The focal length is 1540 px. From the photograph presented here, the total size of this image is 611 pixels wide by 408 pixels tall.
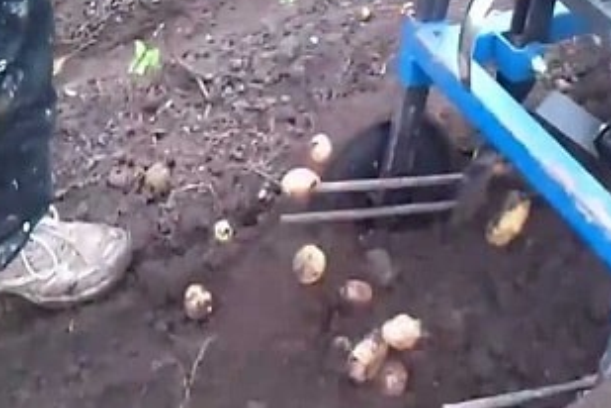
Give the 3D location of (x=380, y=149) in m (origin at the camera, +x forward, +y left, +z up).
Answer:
(2.51, -0.12, 0.09)

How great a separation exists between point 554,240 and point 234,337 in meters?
0.55

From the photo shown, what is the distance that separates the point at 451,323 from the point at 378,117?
0.61m

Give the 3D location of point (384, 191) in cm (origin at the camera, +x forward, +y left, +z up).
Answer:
(250, -13, 2)

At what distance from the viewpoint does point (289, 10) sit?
332 centimetres

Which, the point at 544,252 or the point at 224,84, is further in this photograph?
the point at 224,84

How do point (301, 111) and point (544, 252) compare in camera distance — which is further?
point (301, 111)

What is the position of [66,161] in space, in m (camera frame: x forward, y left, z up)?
(2.94, 0.45, 0.08)

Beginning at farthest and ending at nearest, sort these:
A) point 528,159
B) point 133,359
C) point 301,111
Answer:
point 301,111, point 133,359, point 528,159

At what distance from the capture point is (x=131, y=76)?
317 centimetres

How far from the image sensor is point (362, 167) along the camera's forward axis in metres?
2.52

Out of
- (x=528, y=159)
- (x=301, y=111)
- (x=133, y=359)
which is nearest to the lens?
(x=528, y=159)

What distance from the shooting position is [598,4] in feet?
6.64

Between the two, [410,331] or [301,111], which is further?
[301,111]

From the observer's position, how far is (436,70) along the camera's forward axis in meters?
2.26

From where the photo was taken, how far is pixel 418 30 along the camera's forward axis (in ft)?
7.56

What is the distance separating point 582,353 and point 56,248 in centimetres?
86

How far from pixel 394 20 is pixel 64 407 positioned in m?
1.22

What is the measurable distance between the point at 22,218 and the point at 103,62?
0.92 metres

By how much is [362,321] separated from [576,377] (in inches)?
13.7

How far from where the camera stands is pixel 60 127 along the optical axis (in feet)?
9.94

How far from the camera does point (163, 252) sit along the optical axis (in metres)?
2.70

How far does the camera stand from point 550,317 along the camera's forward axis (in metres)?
2.40
